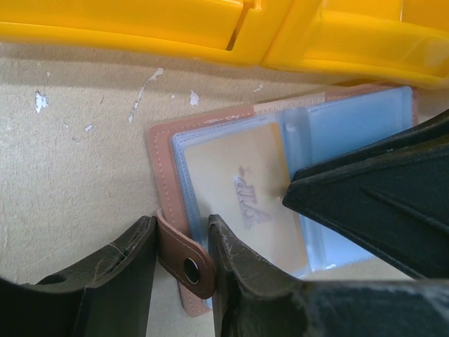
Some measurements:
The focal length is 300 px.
Query: Determine if the end effector, advanced 5 centimeters along its pointing direction, would still be short of the beige card at (237, 166).
Result: no
Query: The beige card at (237, 166), left or right of the fingertips, and how much?
Result: 2.9 centimeters right
